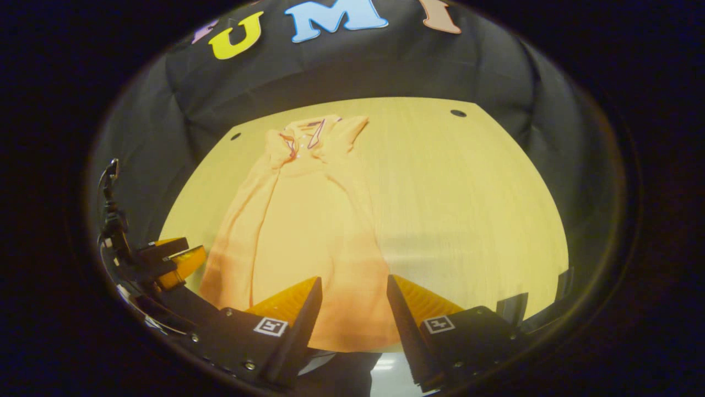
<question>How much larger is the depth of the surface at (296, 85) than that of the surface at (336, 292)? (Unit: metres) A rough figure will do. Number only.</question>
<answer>0.33</answer>
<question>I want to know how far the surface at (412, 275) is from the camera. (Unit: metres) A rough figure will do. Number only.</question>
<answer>0.20</answer>
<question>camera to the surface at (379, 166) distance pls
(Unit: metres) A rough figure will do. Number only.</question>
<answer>0.32</answer>
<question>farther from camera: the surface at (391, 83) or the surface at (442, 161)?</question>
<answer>surface at (391, 83)</answer>
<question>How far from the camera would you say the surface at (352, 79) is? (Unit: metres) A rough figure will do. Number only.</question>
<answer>0.50</answer>
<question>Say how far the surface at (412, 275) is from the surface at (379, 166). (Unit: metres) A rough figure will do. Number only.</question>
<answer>0.22</answer>
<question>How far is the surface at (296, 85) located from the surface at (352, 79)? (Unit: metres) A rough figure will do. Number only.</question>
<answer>0.23</answer>
